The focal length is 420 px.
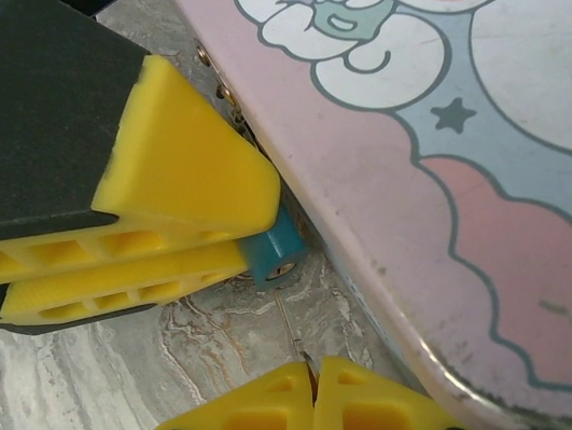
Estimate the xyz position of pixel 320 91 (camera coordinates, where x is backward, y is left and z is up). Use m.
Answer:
(-0.073, -0.006, 0.022)

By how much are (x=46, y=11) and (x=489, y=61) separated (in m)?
0.078

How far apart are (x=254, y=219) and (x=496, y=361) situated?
5.6 cm

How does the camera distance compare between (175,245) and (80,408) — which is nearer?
(175,245)

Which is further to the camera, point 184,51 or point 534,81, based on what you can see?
point 184,51

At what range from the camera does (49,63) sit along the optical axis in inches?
2.92

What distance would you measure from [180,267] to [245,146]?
1.49 inches

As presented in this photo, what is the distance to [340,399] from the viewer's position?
2.83 inches

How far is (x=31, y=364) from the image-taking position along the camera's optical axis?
0.163 m

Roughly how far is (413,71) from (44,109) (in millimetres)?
61

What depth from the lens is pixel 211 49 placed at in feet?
0.287

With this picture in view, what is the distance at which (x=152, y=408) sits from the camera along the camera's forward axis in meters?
0.138

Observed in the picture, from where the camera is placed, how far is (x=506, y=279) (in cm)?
5.1

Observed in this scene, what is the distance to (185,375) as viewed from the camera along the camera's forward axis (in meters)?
0.140

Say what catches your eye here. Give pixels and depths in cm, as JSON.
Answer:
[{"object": "desk", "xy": [70, 396], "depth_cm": 15.1}, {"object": "key", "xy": [289, 323], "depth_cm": 13.7}]

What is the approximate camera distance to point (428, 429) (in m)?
0.061

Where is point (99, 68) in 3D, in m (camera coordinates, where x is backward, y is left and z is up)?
(-0.076, 0.033, 0.026)

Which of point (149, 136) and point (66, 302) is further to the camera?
point (66, 302)
